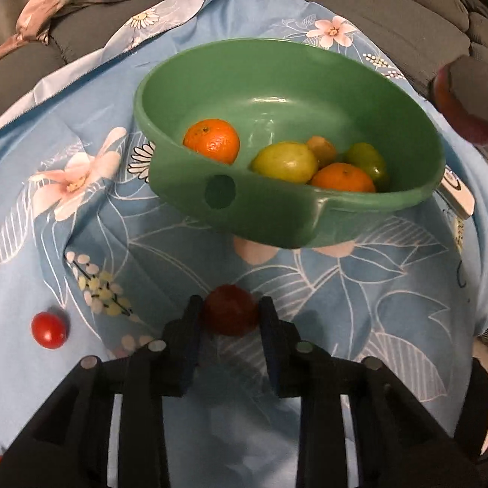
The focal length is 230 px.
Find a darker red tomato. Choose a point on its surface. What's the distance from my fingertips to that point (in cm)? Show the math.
Where the fingertips would meet: at (234, 305), depth ≈ 13.1 cm
Darker red tomato: at (231, 314), depth ≈ 10.8 cm
Forward = object depth − fingertip depth = 10.8 − 13.1 = -2.3 cm
Right of the fingertips ≈ -0.2 cm
Down from the fingertips ≈ -0.1 cm
Distance = √(forward² + right² + down²) = √((-2.3)² + (-0.2)² + (-0.1)²) = 2.3 cm
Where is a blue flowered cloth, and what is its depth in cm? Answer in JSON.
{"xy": [366, 300], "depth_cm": 12.4}
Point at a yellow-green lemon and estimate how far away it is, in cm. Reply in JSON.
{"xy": [285, 162], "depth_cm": 13.8}
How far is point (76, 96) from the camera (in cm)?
25.8
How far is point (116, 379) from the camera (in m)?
0.065
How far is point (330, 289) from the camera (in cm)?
12.9
